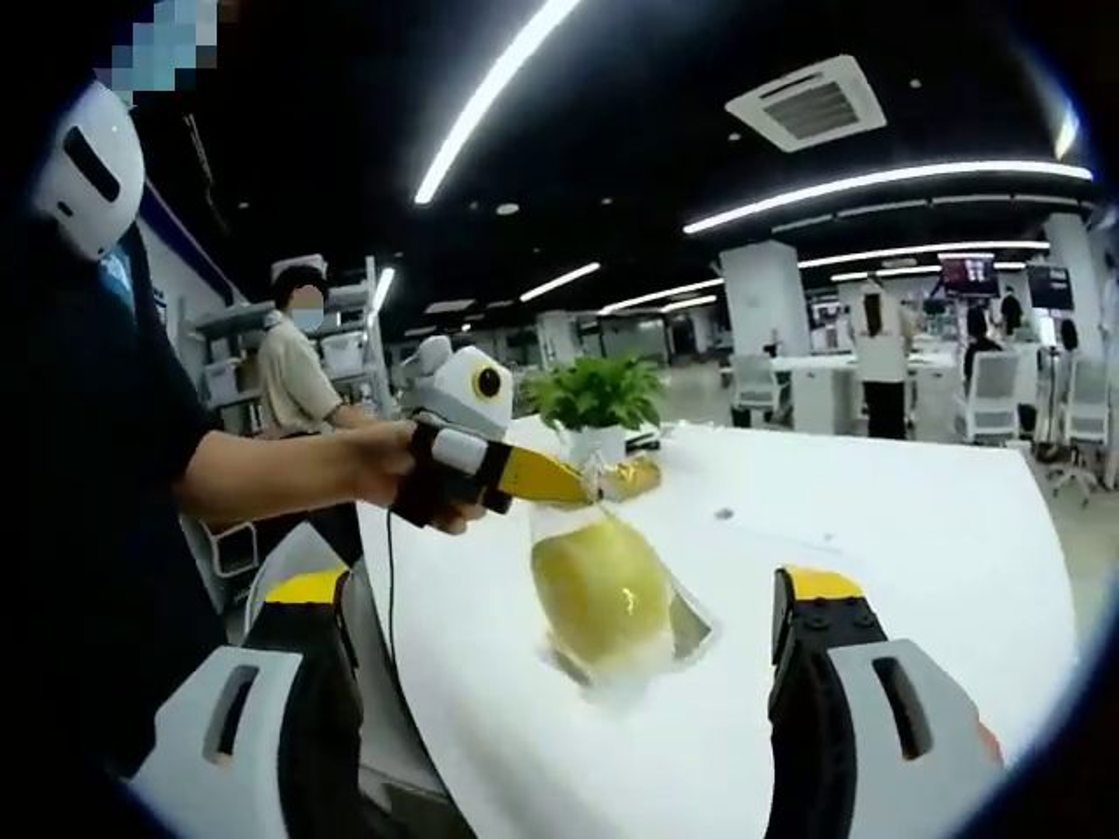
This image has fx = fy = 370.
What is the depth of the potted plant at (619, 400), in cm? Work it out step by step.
True span: about 29.3 cm
Edge pixels: (561, 427), (660, 382)
Span in pixels = sqrt((660 - 561)^2 + (427 - 382)^2) = 109 px
Depth = focal length * true span / span in pixels = 370 * 29.3 / 109 = 99.5 cm
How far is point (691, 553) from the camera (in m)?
0.531
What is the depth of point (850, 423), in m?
2.568
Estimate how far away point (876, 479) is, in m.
0.559
